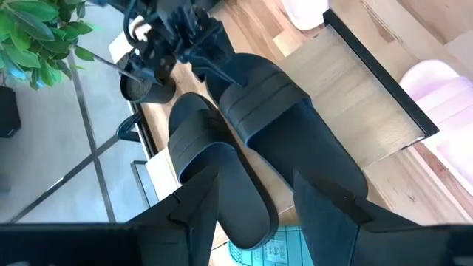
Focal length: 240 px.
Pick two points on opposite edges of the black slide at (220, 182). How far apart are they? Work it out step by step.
Physical size ≈ 26.5 cm
Endpoints: (174, 105), (259, 246)
Size in the image = √((259 − 174)² + (246 − 105)²) = 165 px
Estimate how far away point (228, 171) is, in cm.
35.6
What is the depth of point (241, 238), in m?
0.331
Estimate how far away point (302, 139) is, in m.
0.303
